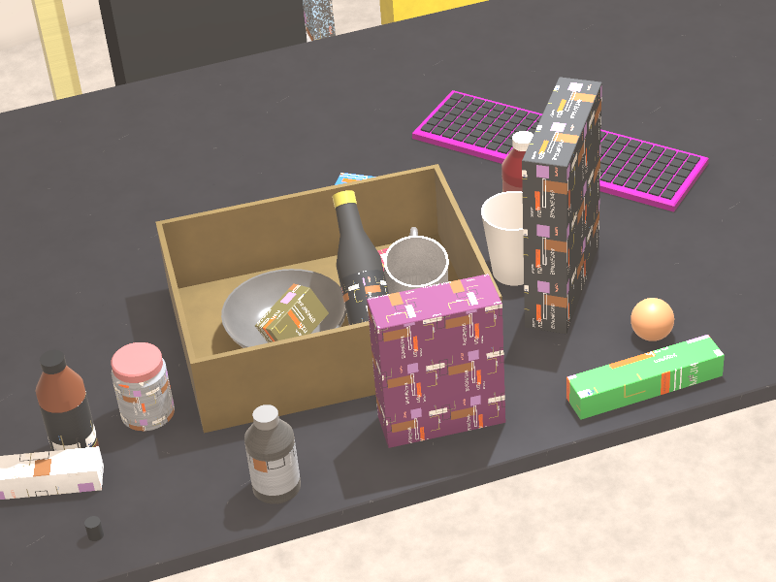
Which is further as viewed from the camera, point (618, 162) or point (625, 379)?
point (618, 162)

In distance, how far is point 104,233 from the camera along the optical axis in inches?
98.15

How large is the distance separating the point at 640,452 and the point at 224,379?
144.5cm

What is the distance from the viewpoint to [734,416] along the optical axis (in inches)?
134.44

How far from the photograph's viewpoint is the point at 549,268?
2.19 metres

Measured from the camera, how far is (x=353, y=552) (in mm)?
3207

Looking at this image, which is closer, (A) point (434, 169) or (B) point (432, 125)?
(A) point (434, 169)

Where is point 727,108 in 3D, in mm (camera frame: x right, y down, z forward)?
(528, -284, 2632)

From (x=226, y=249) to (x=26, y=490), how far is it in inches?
18.23

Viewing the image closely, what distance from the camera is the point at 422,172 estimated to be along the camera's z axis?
2359mm

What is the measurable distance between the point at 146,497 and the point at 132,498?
1.8 centimetres

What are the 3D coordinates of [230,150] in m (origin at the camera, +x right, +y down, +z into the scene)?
(-0.245, -0.218, 2.633)

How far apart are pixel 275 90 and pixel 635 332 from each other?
2.714 feet

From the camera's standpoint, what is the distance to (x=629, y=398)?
2.14 metres

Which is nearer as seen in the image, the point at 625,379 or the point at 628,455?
the point at 625,379

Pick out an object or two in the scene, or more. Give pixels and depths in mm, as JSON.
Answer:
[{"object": "cap", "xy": [94, 529], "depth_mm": 2017}]

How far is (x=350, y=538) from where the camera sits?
10.607ft

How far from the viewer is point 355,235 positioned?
2.22 m
